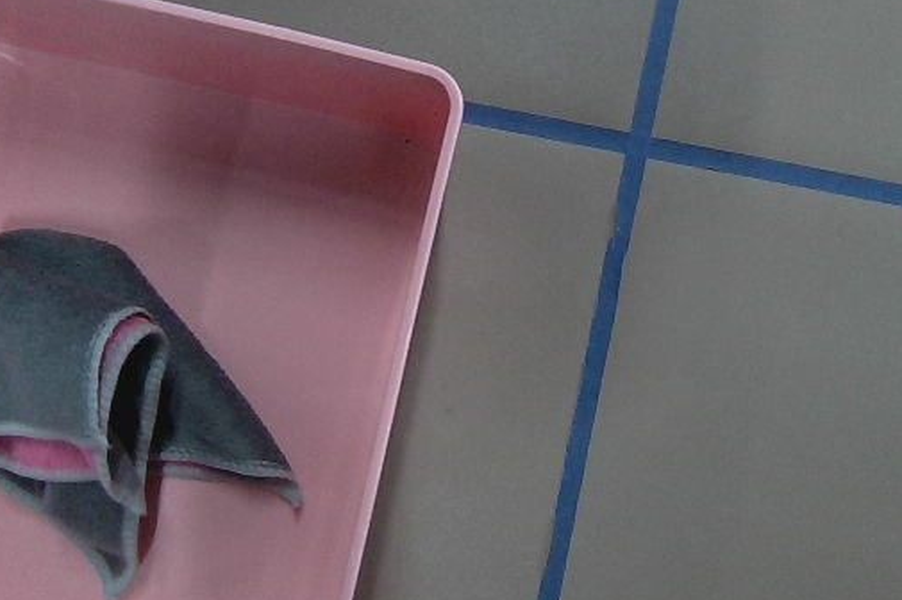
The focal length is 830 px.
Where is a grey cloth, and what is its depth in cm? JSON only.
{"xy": [59, 350], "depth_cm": 31.4}
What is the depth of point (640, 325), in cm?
39.0
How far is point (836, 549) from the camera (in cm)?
39.0
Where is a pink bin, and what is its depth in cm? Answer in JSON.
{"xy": [263, 163], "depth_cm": 38.7}
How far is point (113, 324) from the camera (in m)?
0.316
